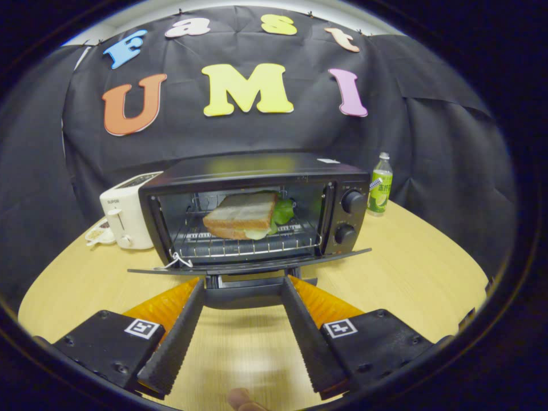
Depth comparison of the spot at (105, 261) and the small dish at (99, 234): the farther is the small dish at (99, 234).
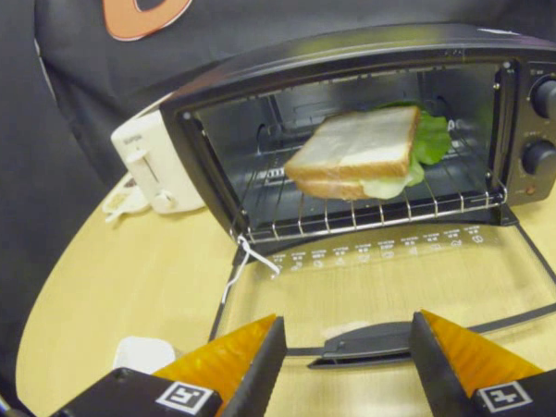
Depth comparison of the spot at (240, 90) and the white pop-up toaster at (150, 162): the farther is the white pop-up toaster at (150, 162).
